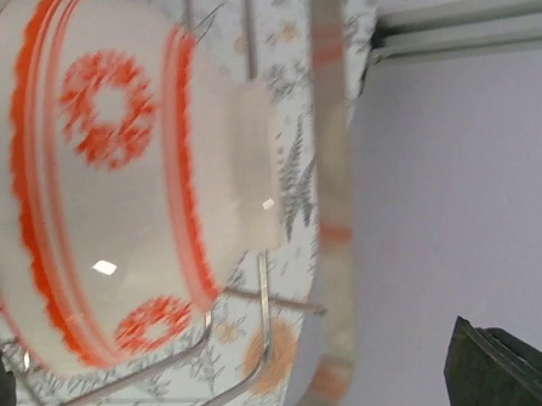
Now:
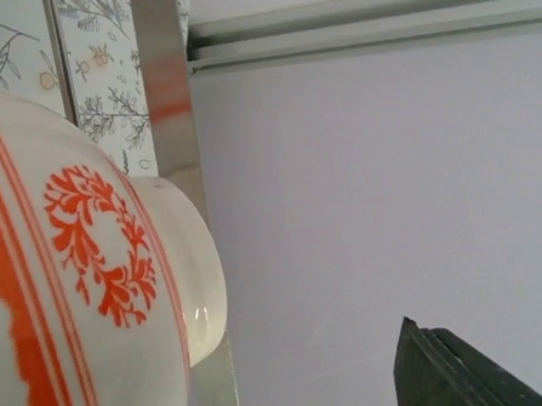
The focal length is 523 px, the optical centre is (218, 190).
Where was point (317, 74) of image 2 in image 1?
[505, 64]
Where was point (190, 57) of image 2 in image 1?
[377, 43]
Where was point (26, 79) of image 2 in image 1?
[224, 42]
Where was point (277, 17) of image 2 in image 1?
[469, 6]
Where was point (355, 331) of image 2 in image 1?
[510, 324]
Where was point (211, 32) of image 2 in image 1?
[401, 21]
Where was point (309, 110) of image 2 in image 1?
[492, 100]
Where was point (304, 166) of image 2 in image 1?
[479, 155]
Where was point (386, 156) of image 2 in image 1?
out of view
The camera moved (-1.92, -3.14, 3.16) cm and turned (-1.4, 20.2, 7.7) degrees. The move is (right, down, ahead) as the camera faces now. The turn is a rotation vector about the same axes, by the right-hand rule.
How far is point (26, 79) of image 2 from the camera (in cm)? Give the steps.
Match in image 1: (224, 42)
Lens distortion: small
With the camera's turn undone = (224, 42) rotated by (1.4, -20.2, -7.7) degrees = (9, 31)
Disparity in y = 31 - 79 = -48 px
Pixels from centre = 31 - 190 = -159 px
Depth = (focal length * move down - pixels from centre * move ahead) / disparity = (523 * (-3.14) - (-159) * 3.16) / (-48) = (-1642.22 - (-502.44)) / (-48) = -1139.78 / (-48) = 23.7 cm
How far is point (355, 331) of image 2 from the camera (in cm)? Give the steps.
Match in image 1: (510, 324)
Lens distortion: small
With the camera's turn undone = (510, 324) rotated by (1.4, -20.2, -7.7) degrees = (312, 271)
Disparity in y = 271 - 331 = -60 px
Pixels from centre = 271 - 190 = 81 px
Depth = (focal length * move down - pixels from centre * move ahead) / disparity = (523 * (-3.14) - 81 * 3.16) / (-60) = (-1642.22 - 255.96) / (-60) = -1898.18 / (-60) = 31.6 cm
